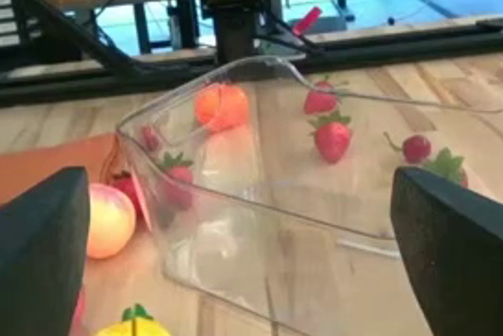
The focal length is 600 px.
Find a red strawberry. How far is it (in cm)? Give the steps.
Pixel: (332, 137)
Opposite edges: (329, 114), (336, 162)
Apparent span = sqrt((336 - 329)^2 + (162 - 114)^2) = 49 px
Physical span: about 3.9 cm
Depth = focal length * physical span / apparent span = 600 * 3.9 / 49 = 47.8 cm
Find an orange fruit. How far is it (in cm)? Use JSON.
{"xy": [222, 100], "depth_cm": 50.0}
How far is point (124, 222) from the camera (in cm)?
43.3
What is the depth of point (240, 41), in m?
0.74
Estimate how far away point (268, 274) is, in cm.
32.7
